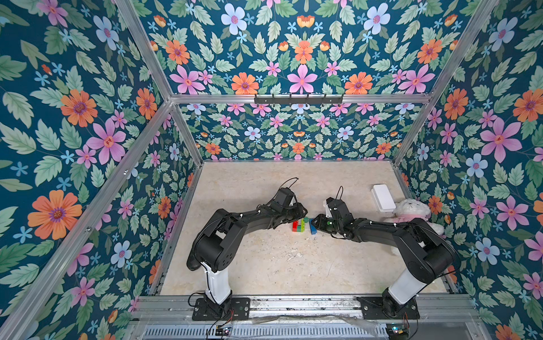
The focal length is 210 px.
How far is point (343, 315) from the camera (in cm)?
74.0
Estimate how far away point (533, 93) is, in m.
0.58
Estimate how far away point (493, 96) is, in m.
0.69
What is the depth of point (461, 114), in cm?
81.4
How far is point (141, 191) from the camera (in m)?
0.80
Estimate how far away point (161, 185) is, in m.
0.93
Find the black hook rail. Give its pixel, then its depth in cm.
(257, 100), 92.9 cm
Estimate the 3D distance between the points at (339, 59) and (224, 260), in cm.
83.3
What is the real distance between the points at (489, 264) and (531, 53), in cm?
65.5
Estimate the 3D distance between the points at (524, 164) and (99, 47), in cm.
129.9
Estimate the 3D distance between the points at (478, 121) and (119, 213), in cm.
129.4
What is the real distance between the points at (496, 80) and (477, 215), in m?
0.46
